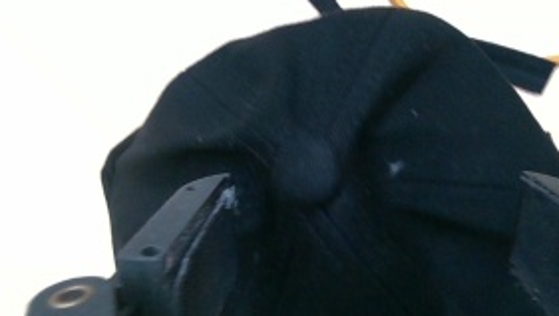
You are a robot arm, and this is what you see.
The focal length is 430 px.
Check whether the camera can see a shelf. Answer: no
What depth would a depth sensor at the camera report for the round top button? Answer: about 0.104 m
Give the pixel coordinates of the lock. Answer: not found
